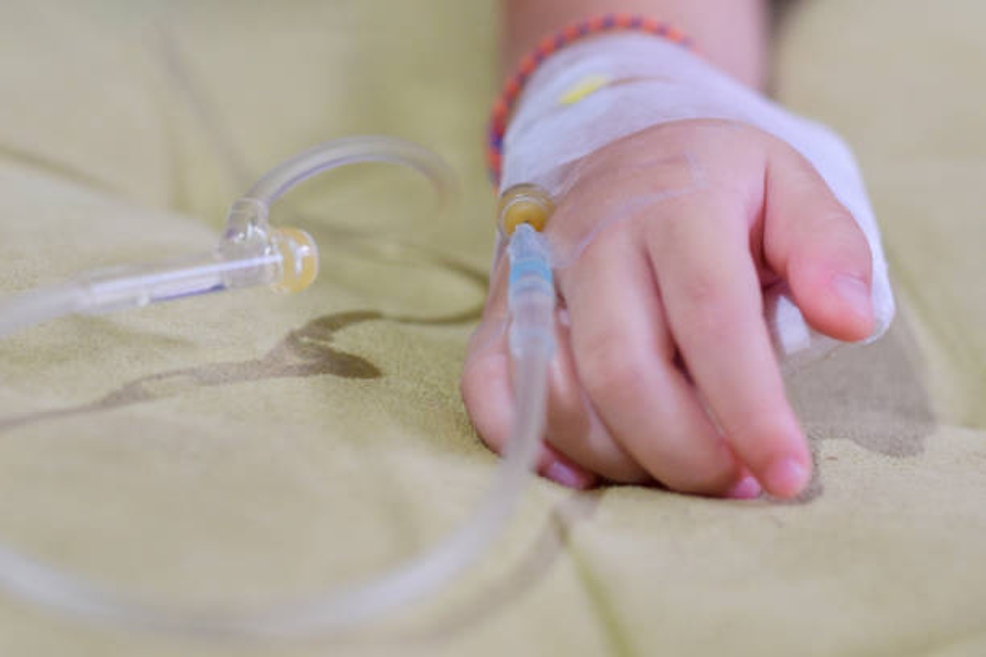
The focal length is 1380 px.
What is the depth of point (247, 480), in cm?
17.6
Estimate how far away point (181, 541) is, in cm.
16.3
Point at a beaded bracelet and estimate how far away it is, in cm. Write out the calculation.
Pixel: (551, 49)
Edge pixels: (488, 126), (645, 16)
Apparent span = √((645 − 488)² + (126 − 16)²) = 192 px
Physical span ≈ 4.2 cm
Distance from the camera = focal length × physical span ÷ apparent span = 1380 × 4.2 ÷ 192 = 30.2 cm
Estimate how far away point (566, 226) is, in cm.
21.8
